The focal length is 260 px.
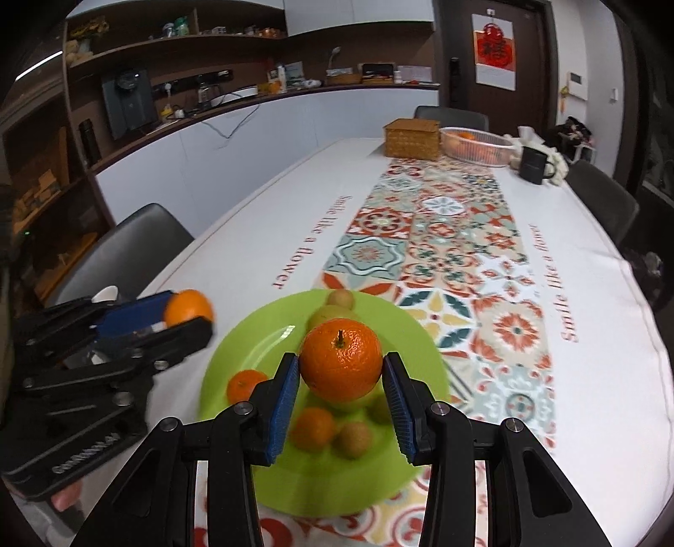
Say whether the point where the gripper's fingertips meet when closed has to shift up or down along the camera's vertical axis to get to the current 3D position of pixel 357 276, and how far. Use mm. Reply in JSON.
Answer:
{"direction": "up", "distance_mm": 54}

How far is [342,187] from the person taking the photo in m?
0.54

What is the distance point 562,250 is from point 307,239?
0.45 meters

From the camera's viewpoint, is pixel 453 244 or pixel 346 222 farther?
pixel 346 222

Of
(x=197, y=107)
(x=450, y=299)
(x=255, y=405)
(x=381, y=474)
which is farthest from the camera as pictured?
(x=197, y=107)

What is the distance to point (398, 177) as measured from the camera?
56.5 centimetres

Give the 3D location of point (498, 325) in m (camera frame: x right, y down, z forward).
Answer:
(0.174, 0.040, 0.248)

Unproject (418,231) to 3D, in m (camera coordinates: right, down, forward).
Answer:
(0.122, -0.091, 0.389)

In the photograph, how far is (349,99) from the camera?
1.46m

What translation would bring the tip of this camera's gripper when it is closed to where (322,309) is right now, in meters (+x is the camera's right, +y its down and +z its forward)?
(-0.018, -0.019, 0.099)

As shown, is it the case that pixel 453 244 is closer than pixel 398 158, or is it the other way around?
pixel 453 244

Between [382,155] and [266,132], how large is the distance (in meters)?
0.85

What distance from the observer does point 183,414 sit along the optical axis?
0.21 m

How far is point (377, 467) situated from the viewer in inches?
6.17

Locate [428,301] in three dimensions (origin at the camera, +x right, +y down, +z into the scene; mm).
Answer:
(99, 14, 285)

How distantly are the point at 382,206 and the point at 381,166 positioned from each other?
252mm

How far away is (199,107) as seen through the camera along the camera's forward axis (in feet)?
3.41

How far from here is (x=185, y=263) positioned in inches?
15.85

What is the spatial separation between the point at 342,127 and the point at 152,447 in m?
2.01

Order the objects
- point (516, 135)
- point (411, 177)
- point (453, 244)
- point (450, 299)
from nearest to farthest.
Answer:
point (450, 299) < point (453, 244) < point (411, 177) < point (516, 135)

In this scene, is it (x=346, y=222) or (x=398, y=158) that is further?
(x=398, y=158)

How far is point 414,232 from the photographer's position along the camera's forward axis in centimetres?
38.6

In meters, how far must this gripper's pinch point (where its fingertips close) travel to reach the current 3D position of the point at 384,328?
0.12

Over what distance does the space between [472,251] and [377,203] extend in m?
0.21

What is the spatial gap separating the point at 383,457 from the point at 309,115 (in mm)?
1952

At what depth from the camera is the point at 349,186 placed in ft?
1.78

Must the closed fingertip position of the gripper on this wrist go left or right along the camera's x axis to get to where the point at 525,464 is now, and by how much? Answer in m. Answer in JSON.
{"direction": "right", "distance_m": 0.056}
